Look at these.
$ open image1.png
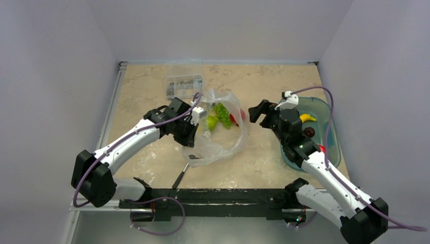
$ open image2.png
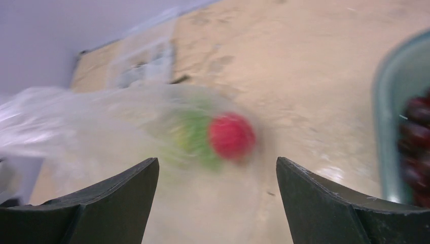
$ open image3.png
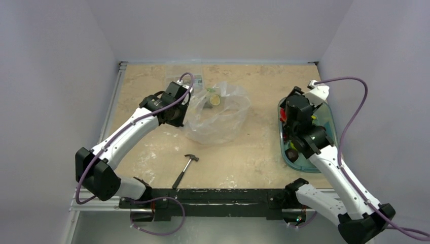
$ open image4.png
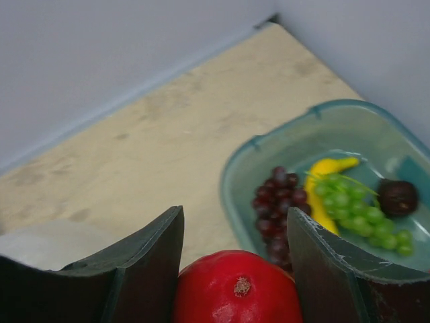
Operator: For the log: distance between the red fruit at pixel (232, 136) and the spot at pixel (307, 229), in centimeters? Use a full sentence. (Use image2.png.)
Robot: The straight-line distance between the red fruit at pixel (232, 136) and the spot at pixel (307, 229) is 21.3 cm.
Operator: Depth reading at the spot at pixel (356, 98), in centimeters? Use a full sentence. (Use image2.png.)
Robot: The image puts the spot at pixel (356, 98) at a depth of 31.3 cm.
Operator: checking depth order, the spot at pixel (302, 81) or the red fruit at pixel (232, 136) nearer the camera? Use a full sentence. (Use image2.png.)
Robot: Of the two, the spot at pixel (302, 81) and the red fruit at pixel (232, 136), the one nearest the camera is the red fruit at pixel (232, 136).
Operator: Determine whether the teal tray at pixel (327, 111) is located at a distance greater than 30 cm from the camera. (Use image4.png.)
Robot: Yes
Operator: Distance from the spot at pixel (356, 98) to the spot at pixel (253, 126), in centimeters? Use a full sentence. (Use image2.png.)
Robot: The distance separating the spot at pixel (253, 126) and the spot at pixel (356, 98) is roughly 15.7 cm.
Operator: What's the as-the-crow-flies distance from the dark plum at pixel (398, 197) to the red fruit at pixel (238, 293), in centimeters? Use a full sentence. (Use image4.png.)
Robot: The dark plum at pixel (398, 197) and the red fruit at pixel (238, 293) are 33.3 cm apart.
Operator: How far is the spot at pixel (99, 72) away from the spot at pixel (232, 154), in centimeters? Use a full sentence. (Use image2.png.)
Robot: The spot at pixel (99, 72) and the spot at pixel (232, 154) are 57.2 cm apart.
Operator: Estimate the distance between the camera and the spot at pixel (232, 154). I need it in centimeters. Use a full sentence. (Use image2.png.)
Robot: The spot at pixel (232, 154) appears at a camera distance of 31.1 cm.
